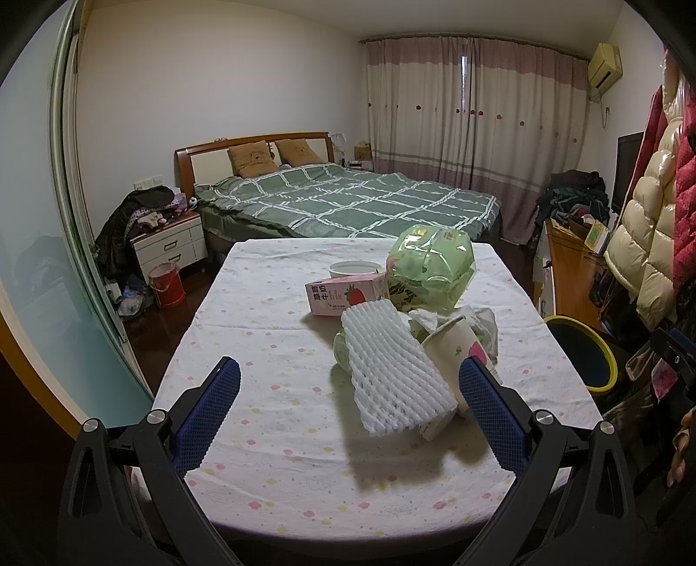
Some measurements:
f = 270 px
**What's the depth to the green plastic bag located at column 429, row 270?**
~0.35m

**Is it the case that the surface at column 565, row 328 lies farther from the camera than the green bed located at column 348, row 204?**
no

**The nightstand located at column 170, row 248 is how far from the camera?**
~1.69m

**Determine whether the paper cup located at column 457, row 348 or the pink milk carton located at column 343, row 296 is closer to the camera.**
the paper cup

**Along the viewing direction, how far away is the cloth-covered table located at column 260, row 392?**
~0.29m

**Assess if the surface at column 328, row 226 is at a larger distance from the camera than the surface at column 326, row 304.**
yes

